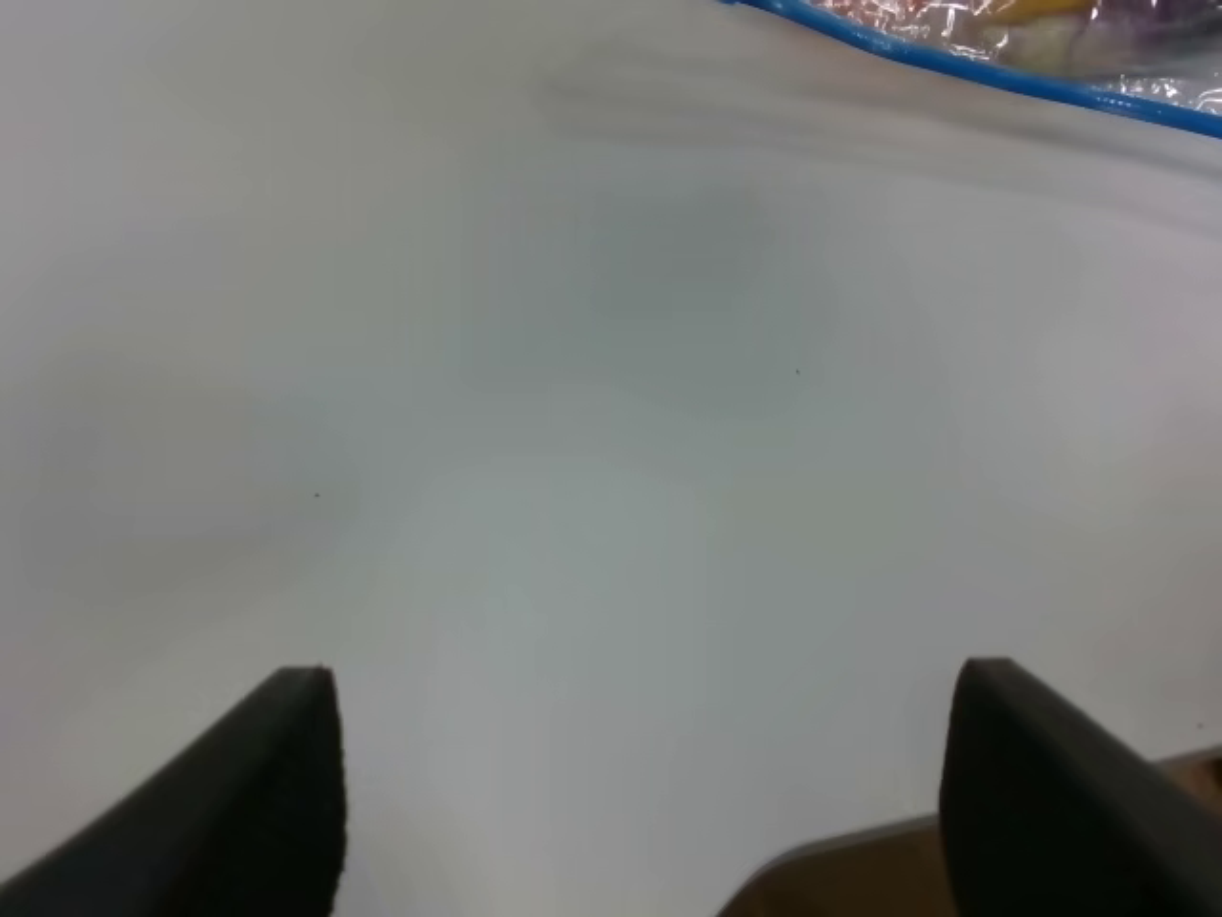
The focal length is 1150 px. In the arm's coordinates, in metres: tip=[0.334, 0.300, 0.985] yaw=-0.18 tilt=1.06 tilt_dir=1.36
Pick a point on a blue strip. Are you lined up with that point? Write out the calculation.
Blue strip: at (905, 48)
Where the gripper would land if it went straight down: below the picture
Error right in the picture ≈ 0.131 m
Error up in the picture ≈ 0.395 m
Picture right, in the arm's axes = (cos(yaw), sin(yaw)) = (cos(-0.18), sin(-0.18)) = (0.984, -0.179)
Picture up, in the arm's axes = (-sin(yaw), cos(yaw)) = (0.179, 0.984)
Move = error right × picture right + error up × picture up = 0.131 × (0.984, -0.179) + 0.395 × (0.179, 0.984) = (0.200, 0.365) m
Goal = tip + move = (0.334, 0.300) + (0.200, 0.365) = (0.534, 0.665) m
Length of the move = √(0.200² + 0.365²) = 0.416 m
Lined up (within 0.02 m)? 0.416 ≥ 0.02, so no
